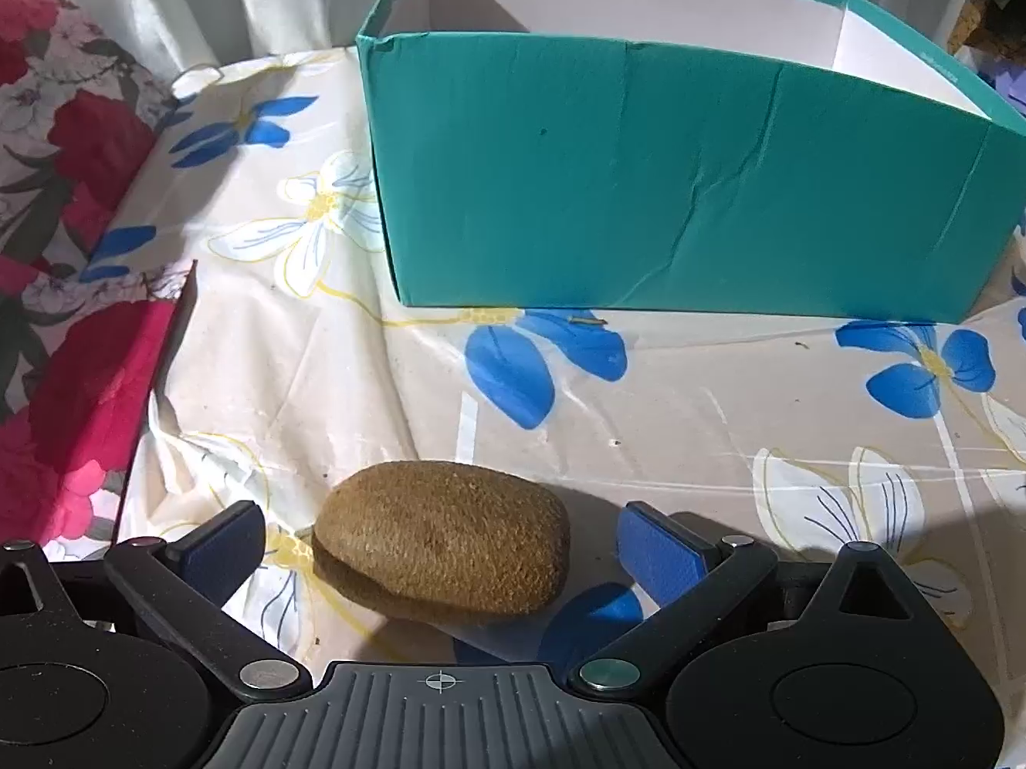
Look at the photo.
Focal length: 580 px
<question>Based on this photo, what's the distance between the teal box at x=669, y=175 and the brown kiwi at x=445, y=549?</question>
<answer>13.4 centimeters</answer>
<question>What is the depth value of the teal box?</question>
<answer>17.0 centimeters</answer>
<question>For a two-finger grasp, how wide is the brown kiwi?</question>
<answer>4.1 centimeters</answer>
